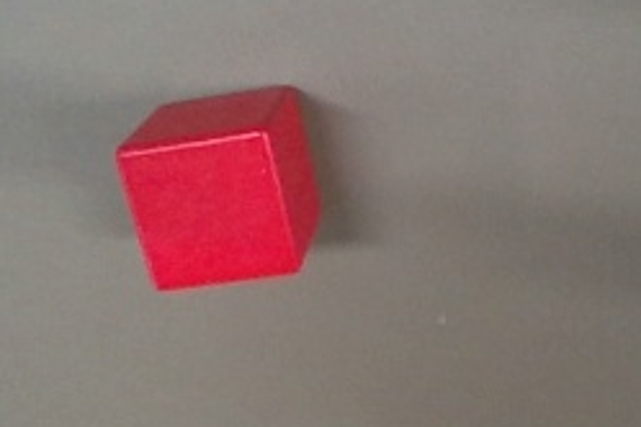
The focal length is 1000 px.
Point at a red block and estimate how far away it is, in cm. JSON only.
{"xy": [217, 168], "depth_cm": 30.6}
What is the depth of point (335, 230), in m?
0.365
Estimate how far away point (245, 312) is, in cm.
38.0
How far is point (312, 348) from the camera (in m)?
0.384
